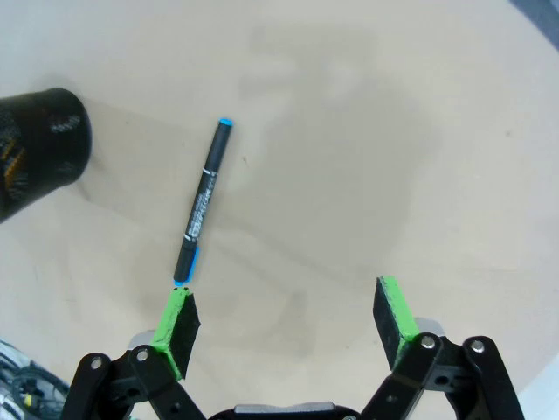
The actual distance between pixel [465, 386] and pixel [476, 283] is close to 194 millimetres.
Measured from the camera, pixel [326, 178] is 213 millimetres away.
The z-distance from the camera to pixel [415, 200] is 215 millimetres.
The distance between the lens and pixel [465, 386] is 81 millimetres.
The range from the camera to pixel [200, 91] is 194 millimetres.
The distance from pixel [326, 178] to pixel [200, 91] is 103 millimetres.
